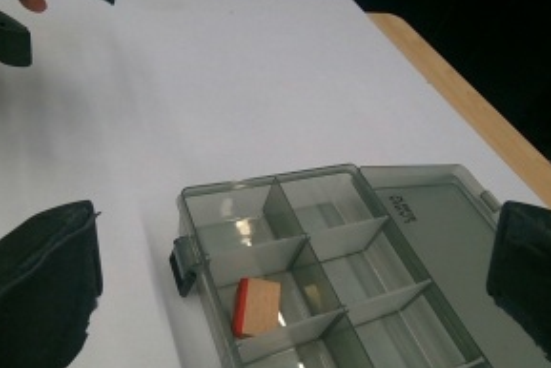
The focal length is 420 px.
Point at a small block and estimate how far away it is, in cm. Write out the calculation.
Pixel: (256, 306)
Opposite edges: (235, 307), (277, 307)
Apparent size = 277 - 235 = 42 px
True size ≈ 2.4 cm
Depth = focal length × true size / apparent size = 420 × 2.4 / 42 = 24.0 cm
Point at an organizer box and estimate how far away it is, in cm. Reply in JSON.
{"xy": [351, 275], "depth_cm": 28.7}
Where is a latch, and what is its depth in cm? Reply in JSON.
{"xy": [183, 265], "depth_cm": 23.3}
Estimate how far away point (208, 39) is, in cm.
44.1
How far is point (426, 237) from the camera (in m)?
0.310
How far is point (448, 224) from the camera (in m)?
0.330
